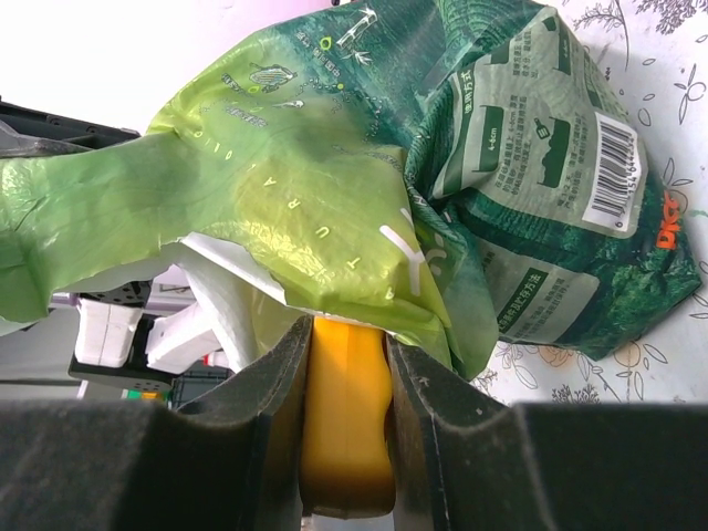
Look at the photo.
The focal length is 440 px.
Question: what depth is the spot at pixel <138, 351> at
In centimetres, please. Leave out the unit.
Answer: 55.0

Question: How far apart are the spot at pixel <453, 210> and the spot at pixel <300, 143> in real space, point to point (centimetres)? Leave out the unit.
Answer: 5.6

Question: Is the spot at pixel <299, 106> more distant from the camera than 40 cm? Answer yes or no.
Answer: no

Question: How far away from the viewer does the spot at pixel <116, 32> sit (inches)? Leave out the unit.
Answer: 22.4

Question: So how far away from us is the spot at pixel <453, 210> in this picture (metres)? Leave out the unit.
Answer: 0.143

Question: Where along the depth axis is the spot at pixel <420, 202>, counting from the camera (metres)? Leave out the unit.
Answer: 0.140

